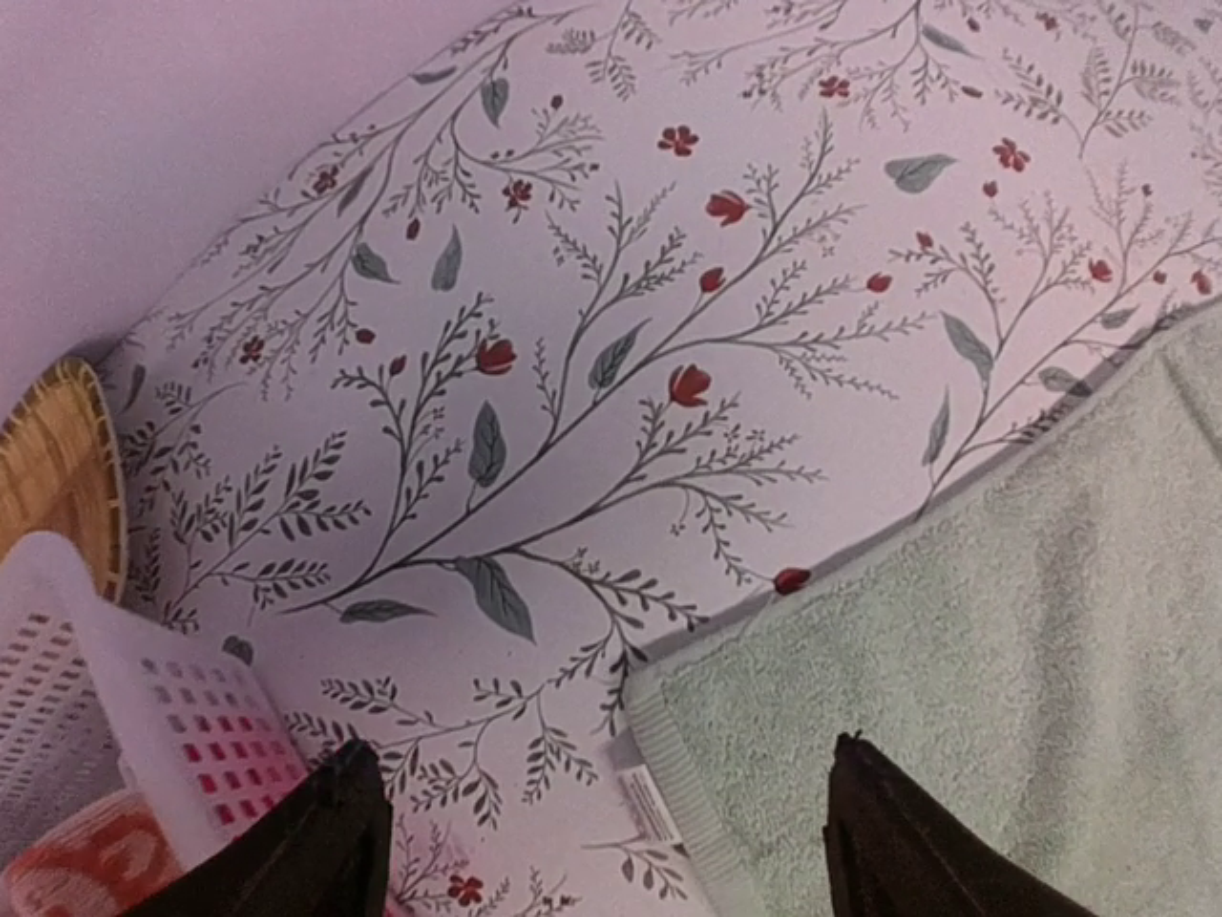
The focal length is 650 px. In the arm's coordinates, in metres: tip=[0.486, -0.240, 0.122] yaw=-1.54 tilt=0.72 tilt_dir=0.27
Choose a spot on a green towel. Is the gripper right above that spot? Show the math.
Green towel: pixel (1024, 644)
Going straight down, the gripper lands at: (679, 692)
Offset right in the image ≈ 0.117 m
Offset up in the image ≈ 0.008 m
Image right, in the arm's axes = (cos(yaw), sin(yaw)) = (cos(-1.54), sin(-1.54)) = (0.031, -1.000)
Image up, in the arm's axes = (-sin(yaw), cos(yaw)) = (1.000, 0.031)
Move = offset right × image right + offset up × image up = 0.117 × (0.031, -1.000) + 0.008 × (1.000, 0.031) = (0.012, -0.117) m
Goal = tip + move = (0.486, -0.240) + (0.012, -0.117) = (0.498, -0.357) m
Length of the move = √(0.012² + (-0.117)²) = 0.118 m
Lined up (within 0.02 m)? 0.118 ≥ 0.02, so no
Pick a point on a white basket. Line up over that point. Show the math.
White basket: pixel (197, 730)
Going straight down, the gripper lands at: (679, 692)
Offset right in the image ≈ -0.142 m
Offset up in the image ≈ -0.018 m
Image right, in the arm's axes = (cos(yaw), sin(yaw)) = (cos(-1.54), sin(-1.54)) = (0.031, -1.000)
Image up, in the arm's axes = (-sin(yaw), cos(yaw)) = (1.000, 0.031)
Move = offset right × image right + offset up × image up = -0.142 × (0.031, -1.000) + (-0.018) × (1.000, 0.031) = (-0.022, 0.141) m
Goal = tip + move = (0.486, -0.240) + (-0.022, 0.141) = (0.464, -0.099) m
Length of the move = √((-0.022)² + 0.141²) = 0.143 m
Already lined up (within 0.02 m)? 0.143 ≥ 0.02, so no
